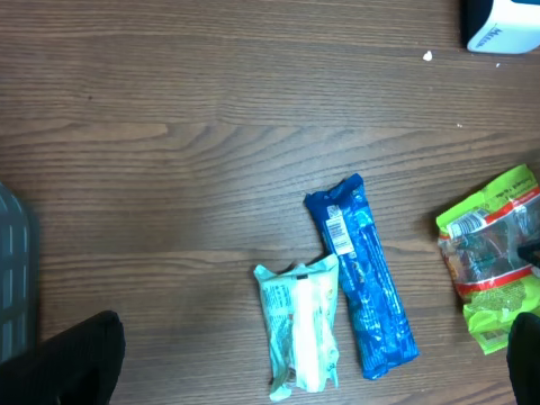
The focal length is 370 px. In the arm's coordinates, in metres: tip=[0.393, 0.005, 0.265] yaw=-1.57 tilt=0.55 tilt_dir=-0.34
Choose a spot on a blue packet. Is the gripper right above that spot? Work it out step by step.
Blue packet: pixel (338, 206)
Spot straight below the gripper: (254, 254)
Gap right in the picture: about 0.078 m
Gap up in the picture: about 0.048 m
Picture right, in the arm's axes = (cos(yaw), sin(yaw)) = (cos(-1.57), sin(-1.57)) = (0.001, -1.000)
Picture up, in the arm's axes = (-sin(yaw), cos(yaw)) = (1.000, 0.001)
Move = gap right * picture right + gap up * picture up = 0.078 * (0.001, -1.000) + 0.048 * (1.000, 0.001) = (0.048, -0.078) m
New position = tip + move = (0.393, 0.005) + (0.048, -0.078) = (0.441, -0.073) m
Length of the move = sqrt(0.048^2 + (-0.078)^2) = 0.092 m
Lined up (within 0.02 m)? 0.092 >= 0.02, so no
